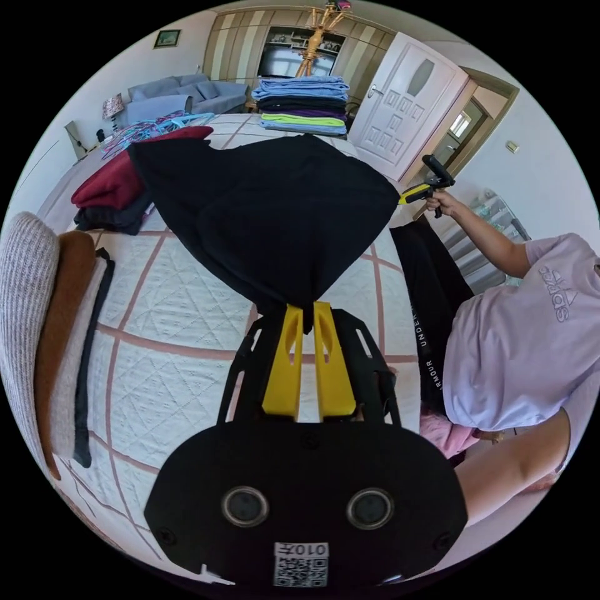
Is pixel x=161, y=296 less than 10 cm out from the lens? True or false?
False
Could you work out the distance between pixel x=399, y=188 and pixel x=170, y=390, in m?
3.298
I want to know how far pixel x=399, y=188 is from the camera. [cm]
215.7
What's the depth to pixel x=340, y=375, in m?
0.073
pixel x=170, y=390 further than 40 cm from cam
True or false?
False
